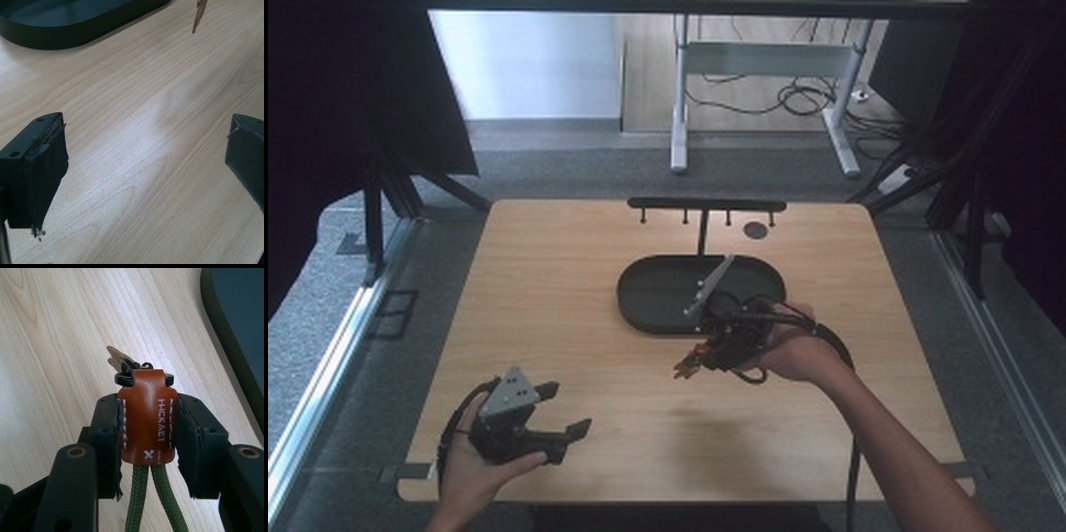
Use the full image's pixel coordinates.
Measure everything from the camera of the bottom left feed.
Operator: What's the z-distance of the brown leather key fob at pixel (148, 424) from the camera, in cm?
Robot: Looking through the camera, the brown leather key fob at pixel (148, 424) is about 8 cm away.
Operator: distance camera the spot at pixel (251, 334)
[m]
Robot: The range from the camera to the spot at pixel (251, 334) is 0.25 m.
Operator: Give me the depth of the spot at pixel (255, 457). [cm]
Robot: The spot at pixel (255, 457) has a depth from the camera of 7 cm.
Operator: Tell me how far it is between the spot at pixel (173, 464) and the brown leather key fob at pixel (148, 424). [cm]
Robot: A string stretched from the spot at pixel (173, 464) to the brown leather key fob at pixel (148, 424) would measure 17 cm.
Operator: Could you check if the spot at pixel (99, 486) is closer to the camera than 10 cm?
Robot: yes
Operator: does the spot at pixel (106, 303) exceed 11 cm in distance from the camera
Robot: yes
